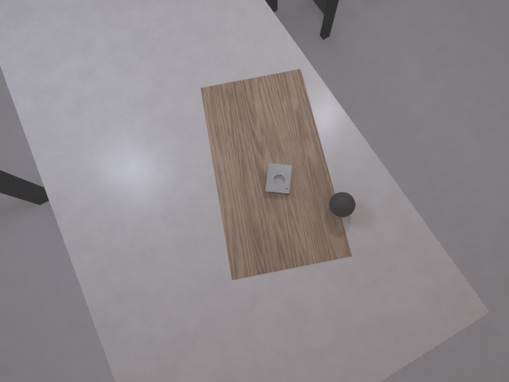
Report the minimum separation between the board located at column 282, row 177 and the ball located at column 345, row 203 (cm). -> 10.9 centimeters
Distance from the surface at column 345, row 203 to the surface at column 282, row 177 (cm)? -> 18.8 centimeters
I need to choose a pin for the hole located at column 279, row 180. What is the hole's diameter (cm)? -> 3.3 centimeters
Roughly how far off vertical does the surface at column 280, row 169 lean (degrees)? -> 90 degrees
